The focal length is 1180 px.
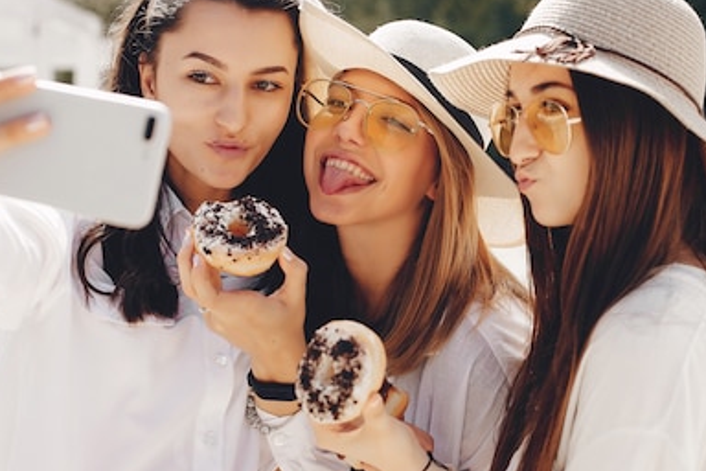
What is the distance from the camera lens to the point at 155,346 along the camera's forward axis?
2292 mm

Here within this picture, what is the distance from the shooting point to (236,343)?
7.43 feet

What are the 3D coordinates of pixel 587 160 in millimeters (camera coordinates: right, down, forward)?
(465, -148, 2326)

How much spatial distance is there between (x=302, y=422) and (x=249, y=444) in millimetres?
144

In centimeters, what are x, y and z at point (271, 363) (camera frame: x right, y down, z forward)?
(-16, 25, 229)

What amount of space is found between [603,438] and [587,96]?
692 millimetres

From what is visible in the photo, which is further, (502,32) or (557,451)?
(502,32)

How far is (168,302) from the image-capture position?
229 centimetres

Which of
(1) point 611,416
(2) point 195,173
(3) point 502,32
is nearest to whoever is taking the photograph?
(1) point 611,416

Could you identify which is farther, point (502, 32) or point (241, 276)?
point (502, 32)

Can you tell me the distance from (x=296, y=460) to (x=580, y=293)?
0.65 metres

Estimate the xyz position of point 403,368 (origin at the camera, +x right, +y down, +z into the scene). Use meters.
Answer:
(0.12, 0.32, 2.79)

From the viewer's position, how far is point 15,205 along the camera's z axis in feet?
6.88

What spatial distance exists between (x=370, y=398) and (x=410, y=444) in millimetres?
126

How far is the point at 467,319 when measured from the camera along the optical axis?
2.90 meters

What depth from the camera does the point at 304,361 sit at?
220 centimetres

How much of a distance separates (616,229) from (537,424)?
413 millimetres

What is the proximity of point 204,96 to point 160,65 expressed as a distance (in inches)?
5.6

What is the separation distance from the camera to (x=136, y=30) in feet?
8.65

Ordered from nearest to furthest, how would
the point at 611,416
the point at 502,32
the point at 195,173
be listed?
1. the point at 611,416
2. the point at 195,173
3. the point at 502,32

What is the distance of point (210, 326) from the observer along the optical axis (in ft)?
7.48

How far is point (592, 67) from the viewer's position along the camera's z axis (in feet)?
7.40
